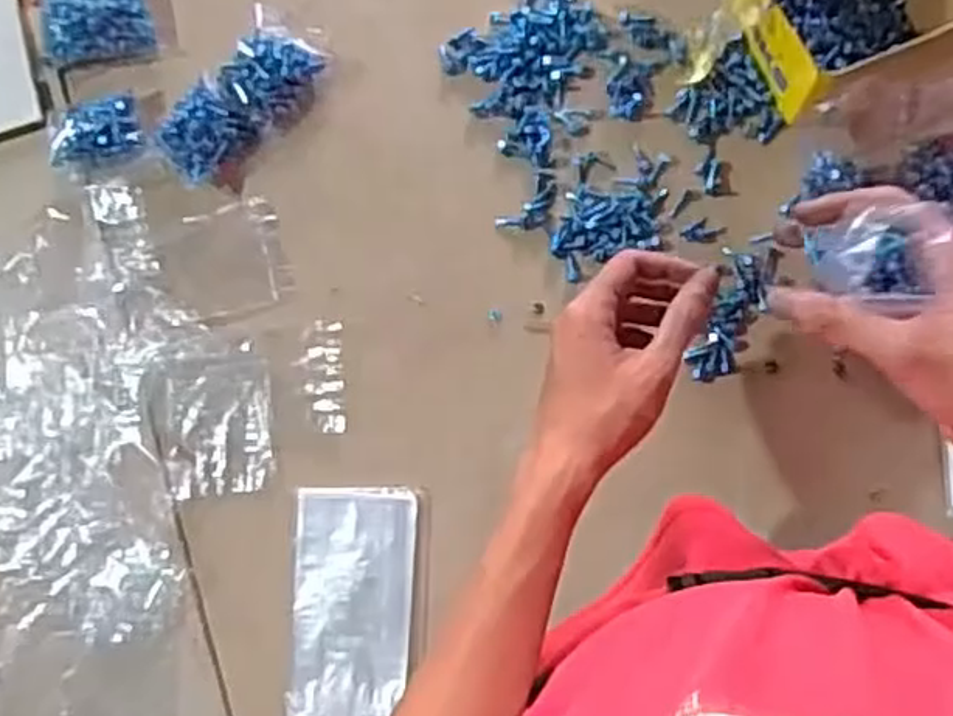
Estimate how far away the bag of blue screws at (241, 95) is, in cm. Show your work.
Edges: (306, 36), (181, 176)
Real span ≈ 13.2 cm
Apparent span = sqrt((306 - 181)^2 + (176 - 36)^2) = 188 px
Focal length ≈ 1000 px
Depth = focal length * real span / apparent span = 1000 * 13.2 / 188 = 70.2 cm
